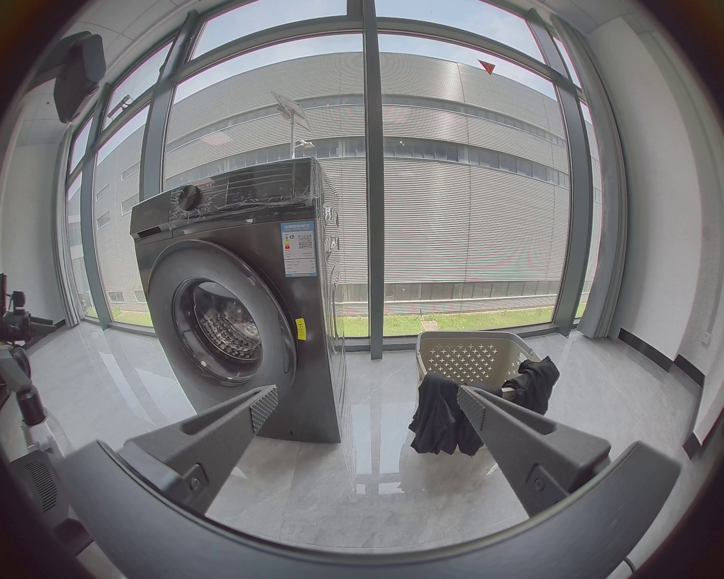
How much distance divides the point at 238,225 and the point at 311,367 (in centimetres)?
36.5

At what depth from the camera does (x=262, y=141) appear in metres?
0.841

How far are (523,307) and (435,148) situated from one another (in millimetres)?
1210

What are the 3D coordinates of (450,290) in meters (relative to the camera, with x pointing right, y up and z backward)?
(0.523, -0.005, -1.114)

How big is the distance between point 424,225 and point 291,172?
2.690ft

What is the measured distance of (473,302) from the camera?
1.139m

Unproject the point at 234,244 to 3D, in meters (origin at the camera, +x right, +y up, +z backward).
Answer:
(-0.271, 0.095, -0.363)

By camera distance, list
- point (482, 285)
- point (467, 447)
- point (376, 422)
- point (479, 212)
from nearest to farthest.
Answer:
point (467, 447) < point (376, 422) < point (479, 212) < point (482, 285)

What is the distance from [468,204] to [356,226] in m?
0.637

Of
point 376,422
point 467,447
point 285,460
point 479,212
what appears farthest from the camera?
point 479,212

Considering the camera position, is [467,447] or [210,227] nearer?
[210,227]

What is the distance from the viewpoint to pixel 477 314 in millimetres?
1167

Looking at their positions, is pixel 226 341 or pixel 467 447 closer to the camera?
pixel 467 447

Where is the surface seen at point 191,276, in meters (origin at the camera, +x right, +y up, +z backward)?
(-0.396, 0.029, -0.365)

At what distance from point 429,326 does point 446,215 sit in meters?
0.666

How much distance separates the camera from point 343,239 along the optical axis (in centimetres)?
100.2

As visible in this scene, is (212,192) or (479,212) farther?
(479,212)

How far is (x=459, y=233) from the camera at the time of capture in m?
1.006

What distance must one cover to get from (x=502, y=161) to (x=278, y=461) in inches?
69.25

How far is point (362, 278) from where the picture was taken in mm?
1056

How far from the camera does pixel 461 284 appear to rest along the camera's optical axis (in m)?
1.103

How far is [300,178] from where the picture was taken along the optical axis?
0.331 metres

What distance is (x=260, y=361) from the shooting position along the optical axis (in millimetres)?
433
